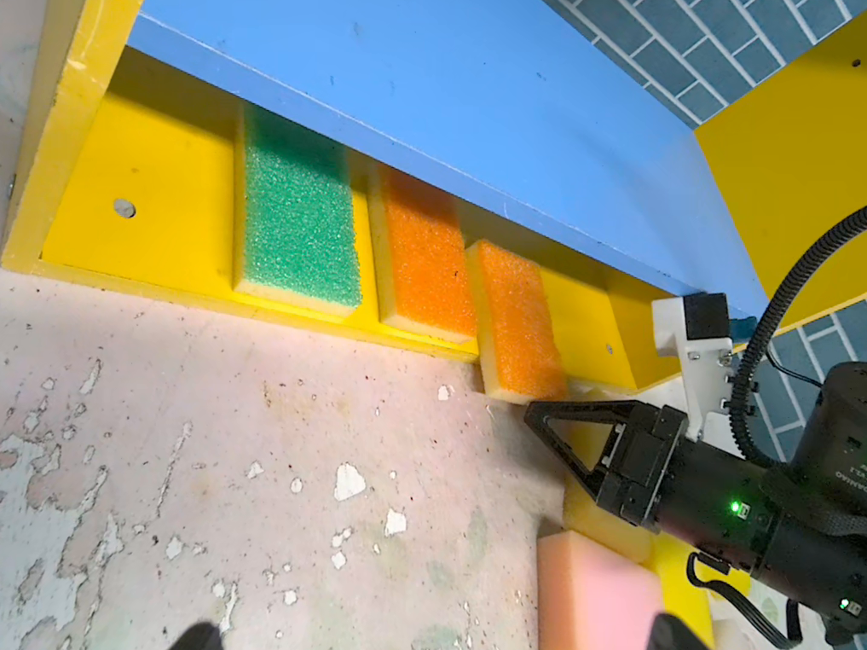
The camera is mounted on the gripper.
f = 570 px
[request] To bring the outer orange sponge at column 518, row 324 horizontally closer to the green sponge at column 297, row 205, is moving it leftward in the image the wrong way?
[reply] No
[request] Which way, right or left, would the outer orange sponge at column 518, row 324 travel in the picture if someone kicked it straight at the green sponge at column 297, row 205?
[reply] Left
